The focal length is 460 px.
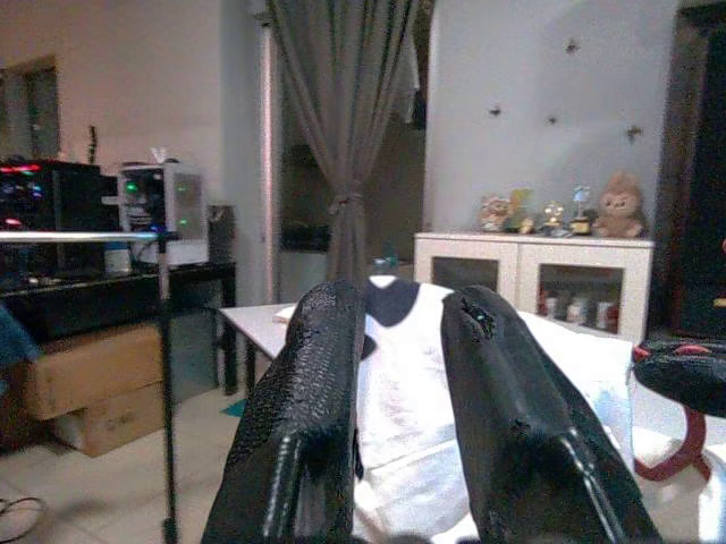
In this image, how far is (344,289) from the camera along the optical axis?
0.09 meters

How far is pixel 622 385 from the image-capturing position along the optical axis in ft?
0.81

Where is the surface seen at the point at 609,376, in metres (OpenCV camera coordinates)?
(0.135, 0.057, 0.251)

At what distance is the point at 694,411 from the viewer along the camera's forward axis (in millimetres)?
255

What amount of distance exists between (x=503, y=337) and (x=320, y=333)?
29 millimetres

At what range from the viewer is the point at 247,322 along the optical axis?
1036 mm

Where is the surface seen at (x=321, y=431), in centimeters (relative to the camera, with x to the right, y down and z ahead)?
(-0.5, 2.0, 5.8)

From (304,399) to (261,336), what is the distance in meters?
0.94

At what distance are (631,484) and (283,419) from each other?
45 millimetres

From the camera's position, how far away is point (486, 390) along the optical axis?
0.224 ft

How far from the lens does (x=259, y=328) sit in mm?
1012

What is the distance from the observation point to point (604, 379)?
25.1 cm

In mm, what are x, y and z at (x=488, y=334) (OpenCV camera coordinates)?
(20, 10, 75)

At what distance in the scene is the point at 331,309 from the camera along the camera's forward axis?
8.0 centimetres

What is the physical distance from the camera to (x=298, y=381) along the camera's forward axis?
64mm
